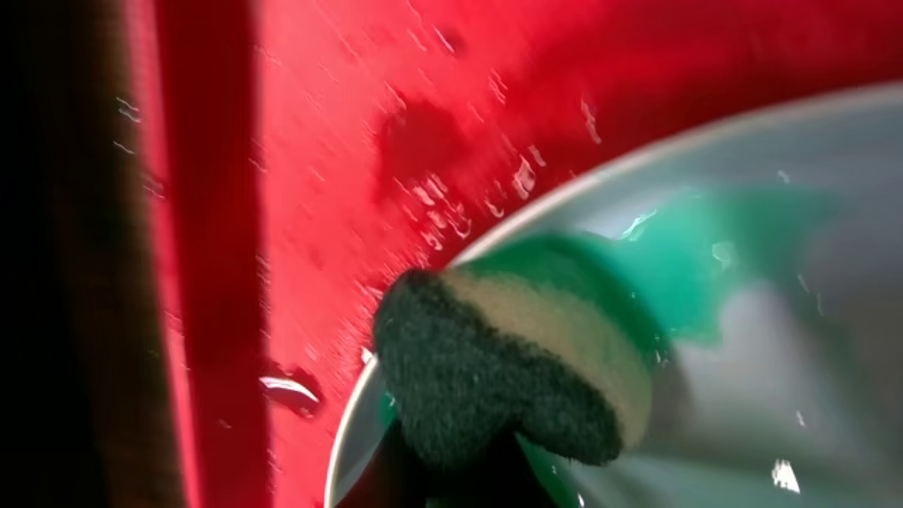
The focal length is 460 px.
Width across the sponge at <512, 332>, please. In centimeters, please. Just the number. 4.7
